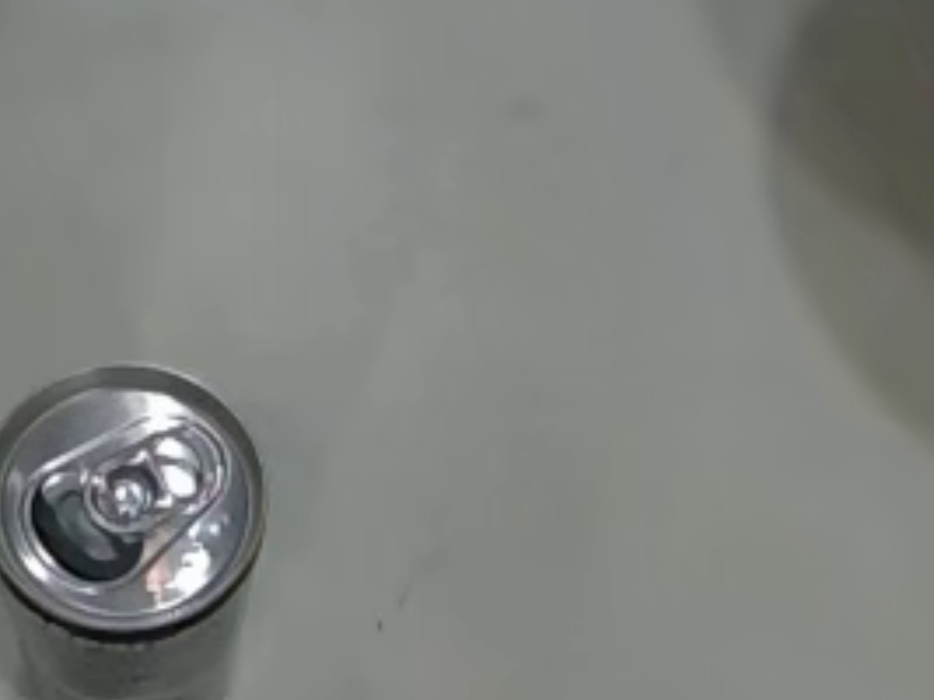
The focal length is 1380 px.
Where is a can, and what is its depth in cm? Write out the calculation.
Pixel: (124, 547)
Edges: (9, 593), (262, 511)
Size in pixels = √((262 − 9)² + (593 − 511)²) = 266 px
Real size ≈ 4.7 cm
Depth = focal length × real size ÷ size in pixels = 1380 × 4.7 ÷ 266 = 24.4 cm
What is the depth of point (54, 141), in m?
0.389
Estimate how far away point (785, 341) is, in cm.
38.9
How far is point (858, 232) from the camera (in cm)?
40.5
